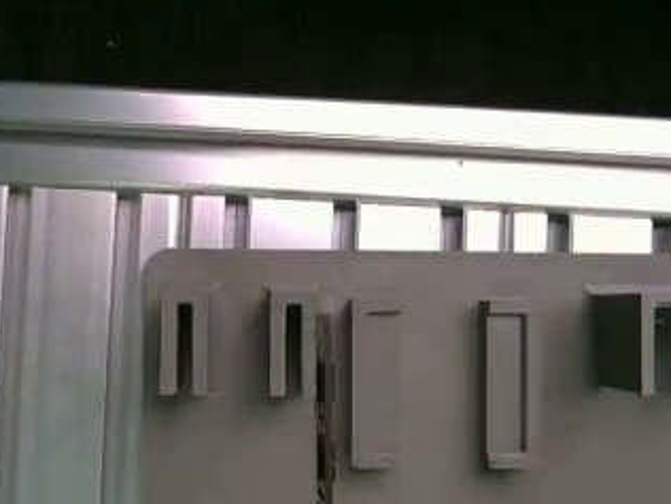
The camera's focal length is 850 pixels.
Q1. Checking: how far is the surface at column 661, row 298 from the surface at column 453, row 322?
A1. about 69 millimetres

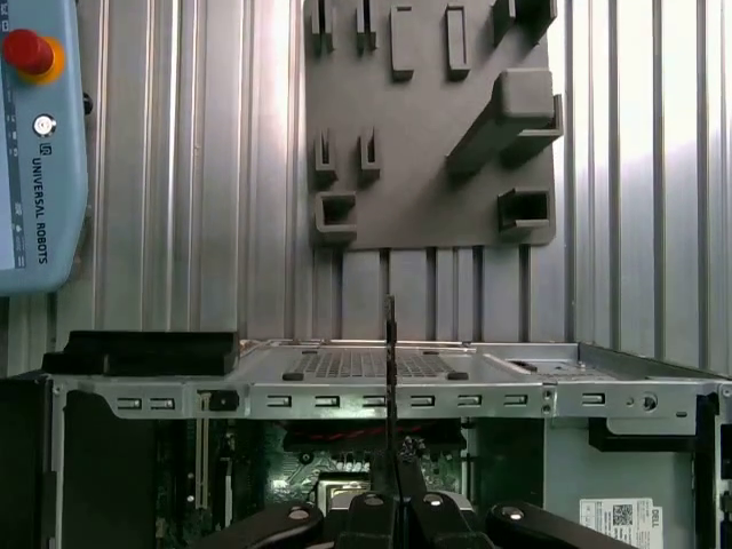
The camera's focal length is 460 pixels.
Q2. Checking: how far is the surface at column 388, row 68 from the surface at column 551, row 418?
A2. about 300 millimetres

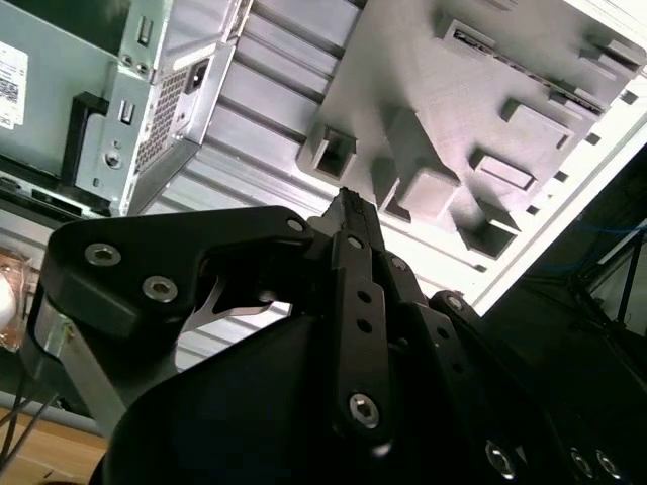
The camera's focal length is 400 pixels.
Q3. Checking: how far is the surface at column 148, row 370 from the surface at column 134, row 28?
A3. about 153 millimetres

